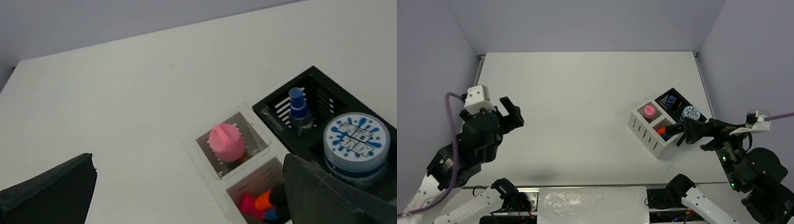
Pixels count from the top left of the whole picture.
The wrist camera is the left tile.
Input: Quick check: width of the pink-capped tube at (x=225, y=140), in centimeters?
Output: 4.0 cm
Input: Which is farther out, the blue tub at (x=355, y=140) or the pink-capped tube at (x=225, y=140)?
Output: the pink-capped tube
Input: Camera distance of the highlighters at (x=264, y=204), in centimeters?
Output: 39.4 cm
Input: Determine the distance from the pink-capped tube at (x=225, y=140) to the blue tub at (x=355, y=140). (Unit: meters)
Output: 0.147 m
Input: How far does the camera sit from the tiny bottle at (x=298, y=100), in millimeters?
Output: 415 mm
